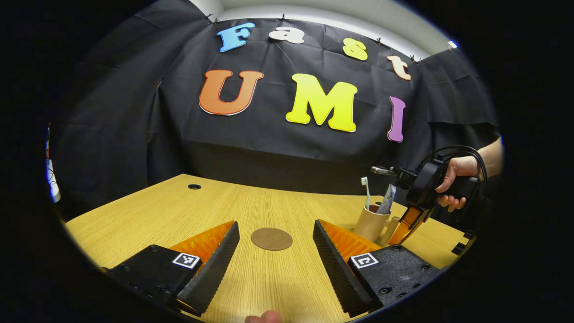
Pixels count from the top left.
[request] Give the pixel coordinates of a round brown coaster. Not visible? Then just say 'none'.
[reply] (271,239)
[request] Where in the image do you see the cup, and how far from the camera (in millimeters)? Not visible? Then just say 'none'.
[reply] (371,225), 281 mm
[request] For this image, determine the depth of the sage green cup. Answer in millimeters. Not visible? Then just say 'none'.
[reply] none
